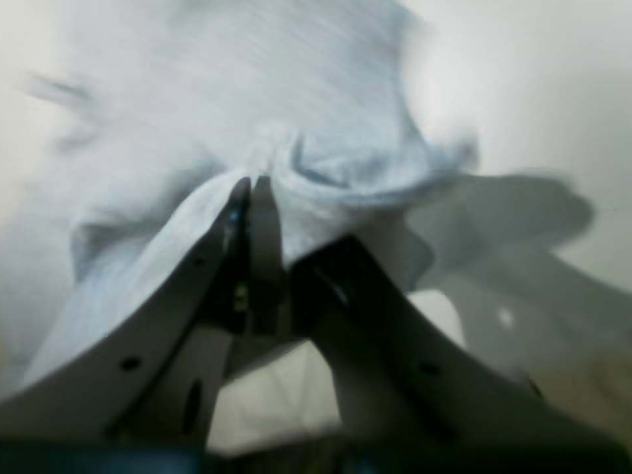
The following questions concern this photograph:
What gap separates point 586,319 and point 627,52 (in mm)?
111

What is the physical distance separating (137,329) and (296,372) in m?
0.21

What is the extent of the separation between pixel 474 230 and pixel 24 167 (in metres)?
0.49

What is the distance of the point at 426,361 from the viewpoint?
61 mm

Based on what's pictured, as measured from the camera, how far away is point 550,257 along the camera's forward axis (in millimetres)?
177

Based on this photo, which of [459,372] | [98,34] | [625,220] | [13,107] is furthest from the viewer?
[13,107]

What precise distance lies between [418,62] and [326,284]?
15.3cm

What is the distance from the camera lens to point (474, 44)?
0.17 m

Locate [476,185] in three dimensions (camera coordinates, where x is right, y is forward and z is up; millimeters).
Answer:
(77, 185, 25)

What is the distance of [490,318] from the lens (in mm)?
192

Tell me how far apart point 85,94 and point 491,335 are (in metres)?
0.38

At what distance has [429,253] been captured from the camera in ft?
0.66

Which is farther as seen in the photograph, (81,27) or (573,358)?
(81,27)

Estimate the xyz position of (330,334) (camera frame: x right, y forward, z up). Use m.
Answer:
(0.003, 0.083, -0.022)

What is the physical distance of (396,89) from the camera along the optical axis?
0.18 m

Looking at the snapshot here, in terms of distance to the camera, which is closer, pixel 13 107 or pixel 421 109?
pixel 421 109

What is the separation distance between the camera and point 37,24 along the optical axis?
1.110 feet

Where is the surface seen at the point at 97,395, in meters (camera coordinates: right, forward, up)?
(-0.030, 0.047, -0.022)

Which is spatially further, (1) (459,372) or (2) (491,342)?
(2) (491,342)

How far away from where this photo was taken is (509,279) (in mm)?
186

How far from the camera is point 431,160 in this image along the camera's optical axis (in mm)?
191

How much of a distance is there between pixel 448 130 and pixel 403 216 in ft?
0.16

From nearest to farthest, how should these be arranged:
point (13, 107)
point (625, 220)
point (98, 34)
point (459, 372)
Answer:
1. point (459, 372)
2. point (625, 220)
3. point (98, 34)
4. point (13, 107)
